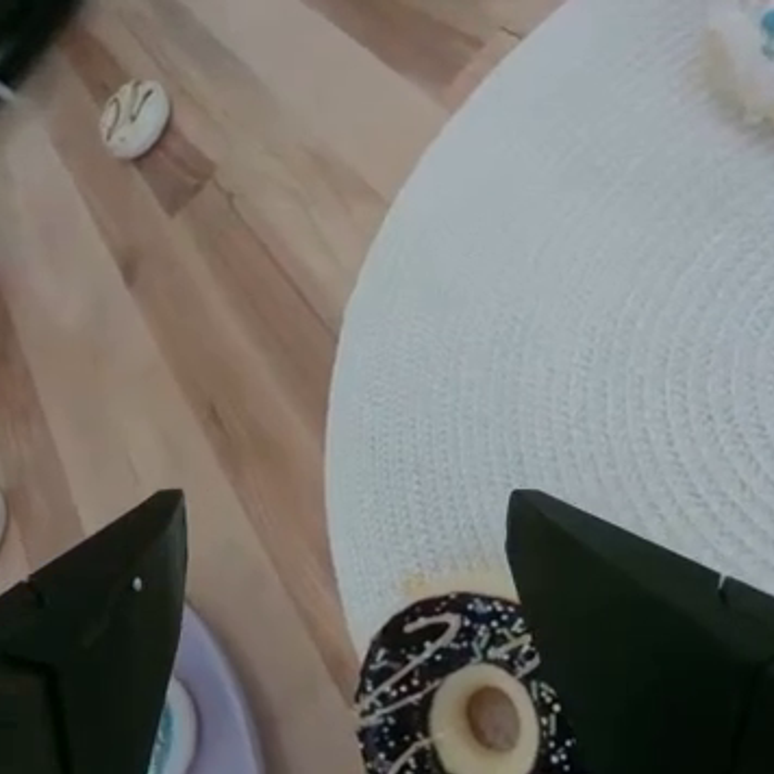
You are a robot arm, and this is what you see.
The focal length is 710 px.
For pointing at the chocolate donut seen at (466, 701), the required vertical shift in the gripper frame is down.
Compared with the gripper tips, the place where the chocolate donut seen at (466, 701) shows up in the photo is lower.
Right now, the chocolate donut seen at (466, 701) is 4.8 in from the gripper tips.
